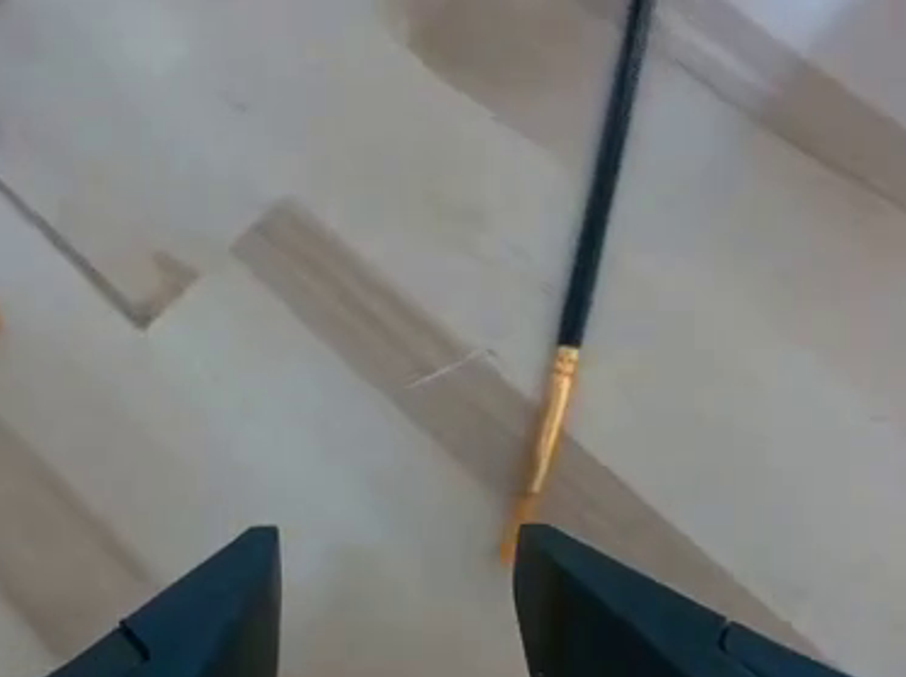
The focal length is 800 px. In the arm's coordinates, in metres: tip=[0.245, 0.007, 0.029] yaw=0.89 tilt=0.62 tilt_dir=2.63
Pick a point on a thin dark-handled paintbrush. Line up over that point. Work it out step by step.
Thin dark-handled paintbrush: pixel (632, 44)
Going straight down, the gripper lands at: (423, 582)
Gap right in the picture ≈ 0.049 m
Gap up in the picture ≈ 0.119 m
Picture right, in the arm's axes = (cos(yaw), sin(yaw)) = (cos(0.89), sin(0.89)) = (0.629, 0.777)
Picture up, in the arm's axes = (-sin(yaw), cos(yaw)) = (-0.777, 0.629)
Move = gap right * picture right + gap up * picture up = 0.049 * (0.629, 0.777) + 0.119 * (-0.777, 0.629) = (-0.062, 0.113) m
Goal = tip + move = (0.245, 0.007) + (-0.062, 0.113) = (0.183, 0.120) m
Length of the move = sqrt((-0.062)^2 + 0.113^2) = 0.129 m
Lined up to begin with (within 0.02 m)? 0.129 >= 0.02, so no
